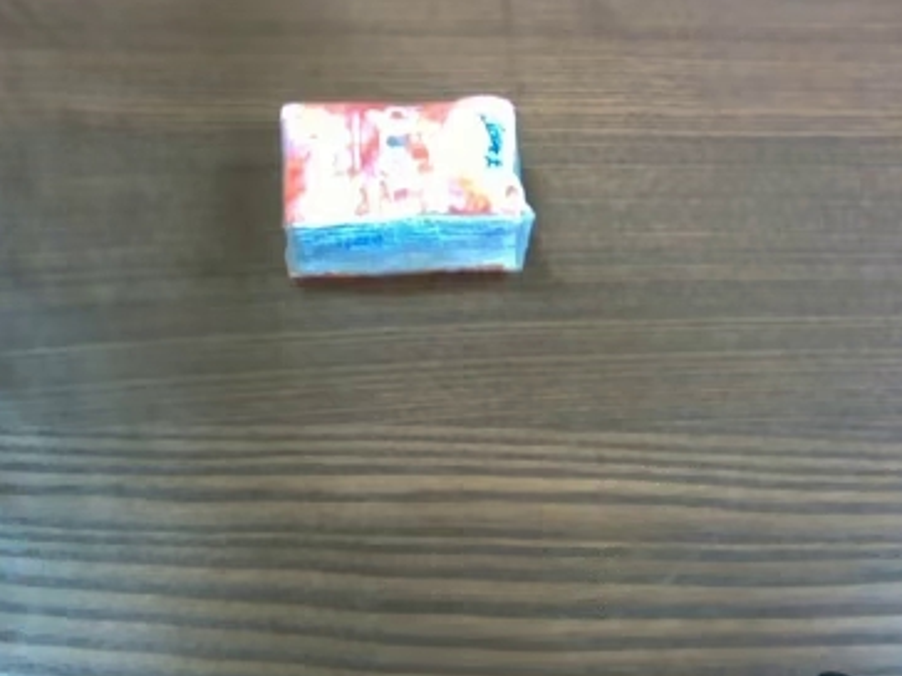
What is the longest dimension of the colourful snack packet? No need to be exact.
About 0.07 m.
